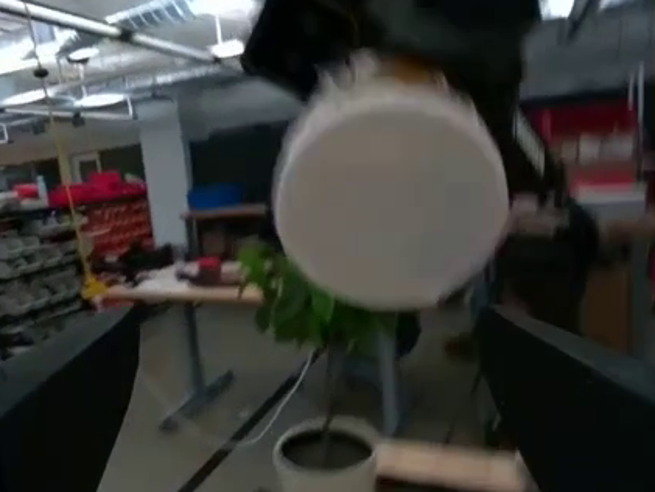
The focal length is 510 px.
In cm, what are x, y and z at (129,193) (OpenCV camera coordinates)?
(-197.1, -51.9, 482.9)

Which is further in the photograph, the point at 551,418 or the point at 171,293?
the point at 171,293

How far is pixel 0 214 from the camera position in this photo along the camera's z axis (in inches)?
141.91

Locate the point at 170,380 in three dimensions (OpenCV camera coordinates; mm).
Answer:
(-1102, 941, 3424)

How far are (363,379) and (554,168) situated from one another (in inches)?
109.78

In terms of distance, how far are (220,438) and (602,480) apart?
2820mm

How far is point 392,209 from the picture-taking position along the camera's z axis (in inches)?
4.13

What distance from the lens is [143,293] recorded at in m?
2.60

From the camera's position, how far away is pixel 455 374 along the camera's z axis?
124.06 inches

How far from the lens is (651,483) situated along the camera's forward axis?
0.234 ft

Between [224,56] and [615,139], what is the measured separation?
3490mm

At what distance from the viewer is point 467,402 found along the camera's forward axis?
280.6cm

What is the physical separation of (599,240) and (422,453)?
51.6 cm

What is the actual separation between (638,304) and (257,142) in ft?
12.52

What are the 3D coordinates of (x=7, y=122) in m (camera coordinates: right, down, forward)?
(-3.594, -1.389, 5.258)

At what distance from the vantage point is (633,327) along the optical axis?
8.117 ft

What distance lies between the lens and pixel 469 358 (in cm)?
337.6

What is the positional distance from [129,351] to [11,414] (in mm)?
38

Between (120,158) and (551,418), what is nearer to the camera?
(551,418)

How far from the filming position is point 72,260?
4113mm

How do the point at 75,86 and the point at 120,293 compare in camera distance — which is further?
the point at 75,86

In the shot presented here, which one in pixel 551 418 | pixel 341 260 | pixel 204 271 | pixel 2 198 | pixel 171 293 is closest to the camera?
pixel 551 418

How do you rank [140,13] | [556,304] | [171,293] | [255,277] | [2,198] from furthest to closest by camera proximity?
[140,13] > [2,198] > [171,293] > [255,277] > [556,304]
